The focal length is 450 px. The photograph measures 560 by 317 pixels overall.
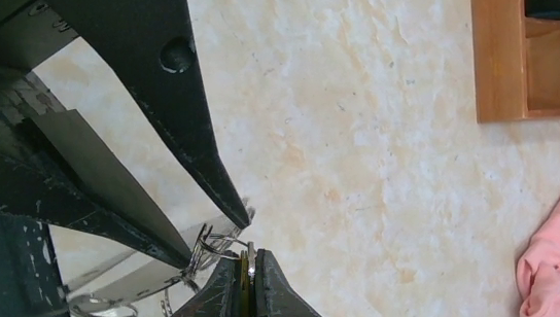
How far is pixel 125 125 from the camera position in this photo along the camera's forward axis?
0.925 feet

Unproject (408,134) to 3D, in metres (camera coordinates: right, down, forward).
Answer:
(0.114, -0.021, 0.406)

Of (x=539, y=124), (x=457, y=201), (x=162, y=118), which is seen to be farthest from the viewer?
(x=539, y=124)

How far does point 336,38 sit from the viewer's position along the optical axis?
0.37 m

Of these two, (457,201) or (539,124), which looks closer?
(457,201)

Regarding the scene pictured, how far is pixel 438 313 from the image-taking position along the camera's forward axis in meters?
0.42

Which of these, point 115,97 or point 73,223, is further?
point 115,97

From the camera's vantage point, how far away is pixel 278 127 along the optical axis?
0.34 metres

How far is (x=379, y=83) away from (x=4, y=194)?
339mm

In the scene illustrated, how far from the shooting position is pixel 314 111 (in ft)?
1.17

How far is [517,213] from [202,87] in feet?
1.57

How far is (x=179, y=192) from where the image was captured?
0.979ft

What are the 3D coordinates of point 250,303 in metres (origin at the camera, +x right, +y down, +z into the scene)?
(-0.007, 0.033, 0.099)

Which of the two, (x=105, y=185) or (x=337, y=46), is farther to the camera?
(x=337, y=46)

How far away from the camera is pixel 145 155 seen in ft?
0.94

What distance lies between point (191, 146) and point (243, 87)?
21.8cm

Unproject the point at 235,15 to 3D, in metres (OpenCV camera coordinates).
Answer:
(-0.032, -0.101, 0.324)

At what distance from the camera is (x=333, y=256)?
361mm

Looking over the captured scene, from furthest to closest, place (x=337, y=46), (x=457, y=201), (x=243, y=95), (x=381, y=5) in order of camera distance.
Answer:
(x=457, y=201), (x=381, y=5), (x=337, y=46), (x=243, y=95)

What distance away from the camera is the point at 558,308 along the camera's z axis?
0.45 m

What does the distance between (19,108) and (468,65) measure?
0.43 metres

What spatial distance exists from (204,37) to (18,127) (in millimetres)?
227

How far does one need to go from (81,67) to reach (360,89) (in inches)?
8.56
